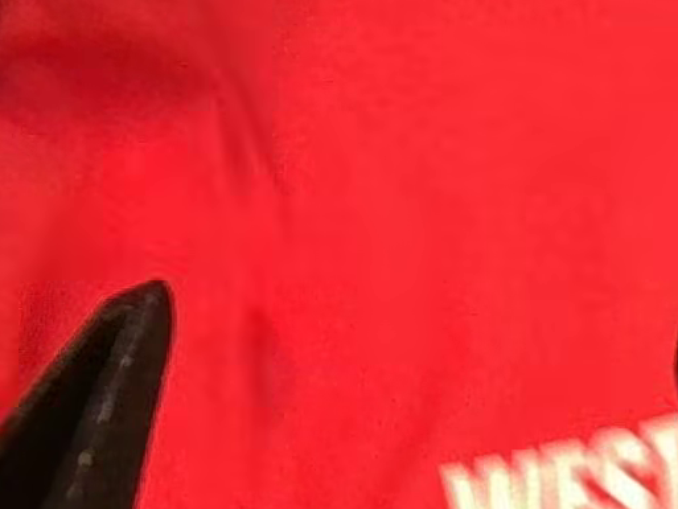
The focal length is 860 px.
The range from the camera to point column 605, row 237 is 0.185 metres.
Point column 126, row 347 appears at a camera distance of 0.099 metres.
In camera coordinates, point column 595, row 336 has a depth of 0.185 metres.
The photo places point column 648, row 299 at a depth of 0.188 metres.
The camera is separated from point column 336, row 403 by 0.169 metres.
The z-distance from the camera to point column 385, row 270 is 0.171 metres.
A straight line from point column 648, row 299 to point column 595, row 336 would be 0.015 metres long.
